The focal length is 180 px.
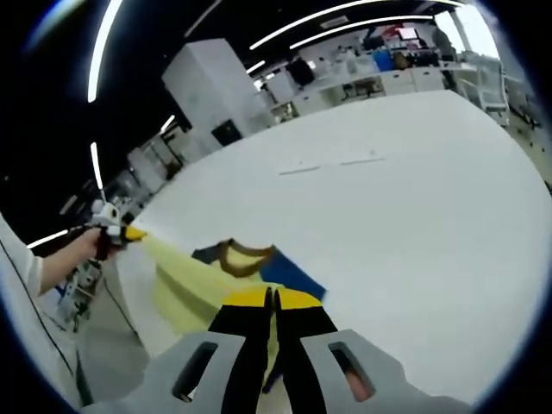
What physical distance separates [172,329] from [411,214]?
1.508ft

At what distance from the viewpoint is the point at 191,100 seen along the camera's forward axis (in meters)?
2.65

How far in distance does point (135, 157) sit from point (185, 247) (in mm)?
6819

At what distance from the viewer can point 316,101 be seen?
195.4 cm

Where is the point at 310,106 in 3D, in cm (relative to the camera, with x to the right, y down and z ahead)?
(47.6, -127.4, 202.1)

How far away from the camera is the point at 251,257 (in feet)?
1.02

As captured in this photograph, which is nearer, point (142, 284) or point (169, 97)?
point (142, 284)

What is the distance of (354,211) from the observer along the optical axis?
0.909 feet

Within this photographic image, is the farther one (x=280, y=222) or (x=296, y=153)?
(x=296, y=153)

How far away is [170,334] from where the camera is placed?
24.9cm

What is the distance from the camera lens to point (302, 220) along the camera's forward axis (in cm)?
32.7

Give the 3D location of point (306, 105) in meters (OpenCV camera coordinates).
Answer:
(0.425, -1.292, 2.037)

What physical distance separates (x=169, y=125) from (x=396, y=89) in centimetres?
633.4

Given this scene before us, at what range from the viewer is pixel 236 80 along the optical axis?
260.5 cm

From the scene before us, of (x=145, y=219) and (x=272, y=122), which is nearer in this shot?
(x=145, y=219)

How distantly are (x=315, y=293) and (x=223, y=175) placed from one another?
69.3 cm

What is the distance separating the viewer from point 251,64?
476.1cm

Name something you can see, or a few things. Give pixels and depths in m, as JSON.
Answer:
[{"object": "large white cabinet block", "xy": [211, 86], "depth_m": 2.337}]
